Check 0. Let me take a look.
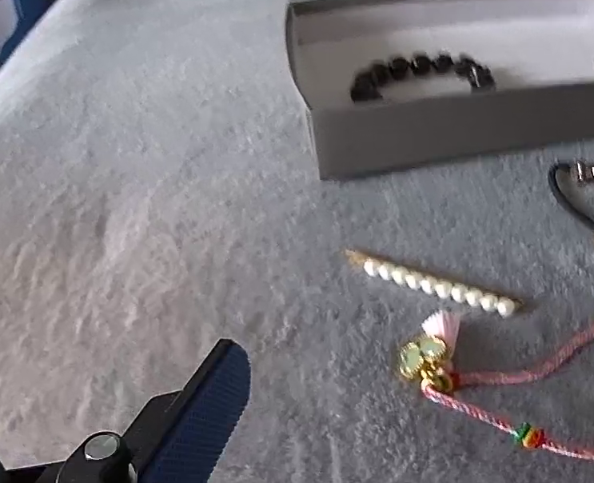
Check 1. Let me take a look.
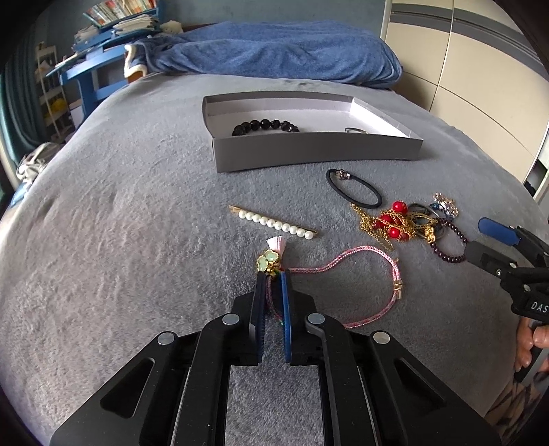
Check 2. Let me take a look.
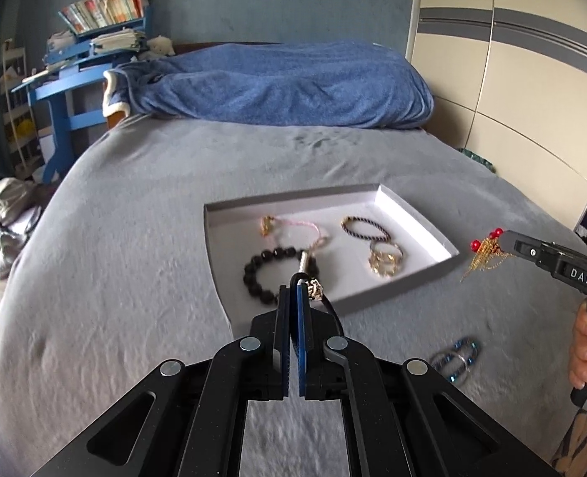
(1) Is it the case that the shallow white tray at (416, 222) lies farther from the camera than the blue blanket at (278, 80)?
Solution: No.
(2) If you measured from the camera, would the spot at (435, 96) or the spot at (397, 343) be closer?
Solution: The spot at (397, 343).
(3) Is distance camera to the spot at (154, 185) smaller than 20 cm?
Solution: No.
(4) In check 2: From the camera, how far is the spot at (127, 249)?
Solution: Around 28.6 cm.
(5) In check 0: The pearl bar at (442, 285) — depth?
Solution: Around 16.6 cm.
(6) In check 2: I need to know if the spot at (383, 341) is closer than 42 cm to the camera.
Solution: Yes.
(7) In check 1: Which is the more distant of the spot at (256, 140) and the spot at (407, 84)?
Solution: The spot at (407, 84).
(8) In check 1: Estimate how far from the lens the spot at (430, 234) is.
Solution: Around 14.7 cm.
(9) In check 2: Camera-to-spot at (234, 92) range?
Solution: Around 84.0 cm.
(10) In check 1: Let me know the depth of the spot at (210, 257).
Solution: Around 12.9 cm.
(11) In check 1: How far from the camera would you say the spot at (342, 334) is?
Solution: Around 6.6 cm.
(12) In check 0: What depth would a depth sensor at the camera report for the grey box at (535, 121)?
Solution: Around 20.6 cm.
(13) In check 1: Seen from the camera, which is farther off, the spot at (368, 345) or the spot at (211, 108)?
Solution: The spot at (211, 108).
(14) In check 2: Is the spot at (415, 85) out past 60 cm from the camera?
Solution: Yes.
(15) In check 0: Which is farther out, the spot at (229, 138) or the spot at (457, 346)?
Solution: The spot at (229, 138).
